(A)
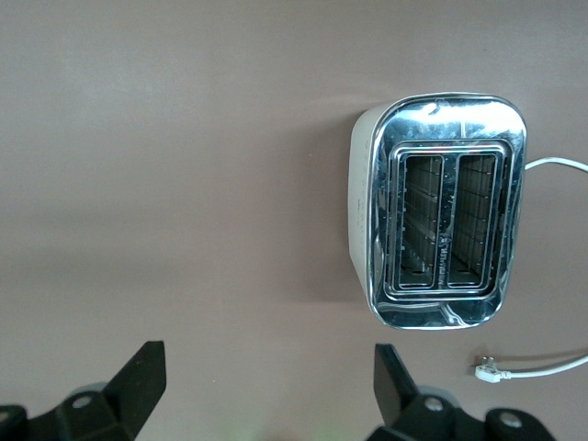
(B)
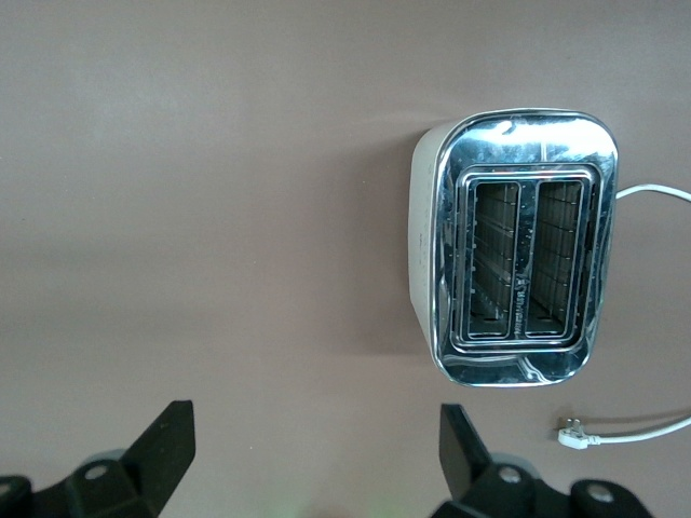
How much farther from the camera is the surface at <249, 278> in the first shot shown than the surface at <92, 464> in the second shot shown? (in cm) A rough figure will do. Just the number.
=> 46
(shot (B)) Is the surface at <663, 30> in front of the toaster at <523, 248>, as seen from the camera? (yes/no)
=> No
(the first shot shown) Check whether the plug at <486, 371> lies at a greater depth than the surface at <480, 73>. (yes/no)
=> Yes
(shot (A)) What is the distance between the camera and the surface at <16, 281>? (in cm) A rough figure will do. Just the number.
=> 57
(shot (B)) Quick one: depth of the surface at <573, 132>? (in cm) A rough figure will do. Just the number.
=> 33
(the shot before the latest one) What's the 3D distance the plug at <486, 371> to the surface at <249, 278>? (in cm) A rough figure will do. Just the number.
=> 43
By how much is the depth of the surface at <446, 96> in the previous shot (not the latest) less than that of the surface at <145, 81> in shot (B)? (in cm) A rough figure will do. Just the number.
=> 16
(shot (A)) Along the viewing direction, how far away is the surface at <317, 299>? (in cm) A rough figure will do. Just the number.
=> 58
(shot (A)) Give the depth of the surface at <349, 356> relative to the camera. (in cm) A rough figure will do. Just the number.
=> 60
